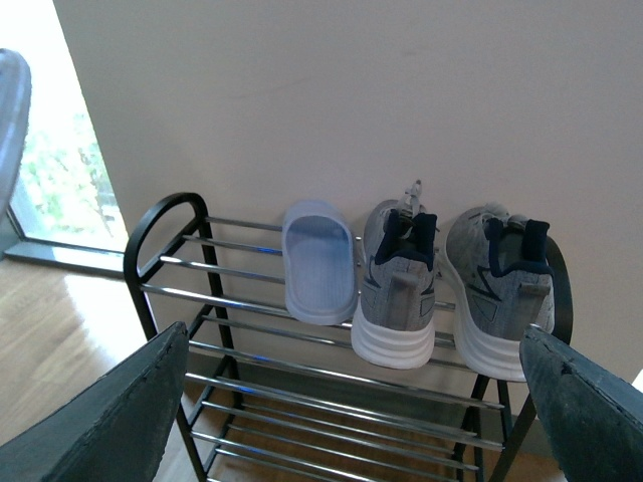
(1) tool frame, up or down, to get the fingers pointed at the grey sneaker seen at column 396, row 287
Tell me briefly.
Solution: Shift down.
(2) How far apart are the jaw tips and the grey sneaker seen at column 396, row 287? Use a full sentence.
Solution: From the end effector fingertips to the grey sneaker seen at column 396, row 287 it is 0.276 metres.
